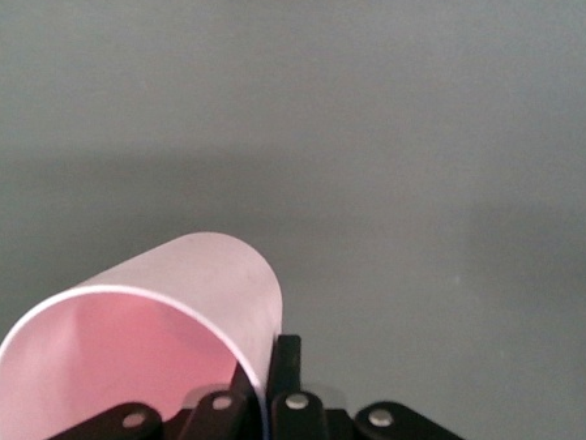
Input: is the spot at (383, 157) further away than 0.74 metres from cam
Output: No
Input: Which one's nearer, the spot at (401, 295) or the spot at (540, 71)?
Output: The spot at (540, 71)
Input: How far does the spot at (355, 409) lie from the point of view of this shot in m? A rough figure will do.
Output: Approx. 0.49 metres
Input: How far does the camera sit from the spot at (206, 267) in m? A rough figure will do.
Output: Approx. 0.16 metres
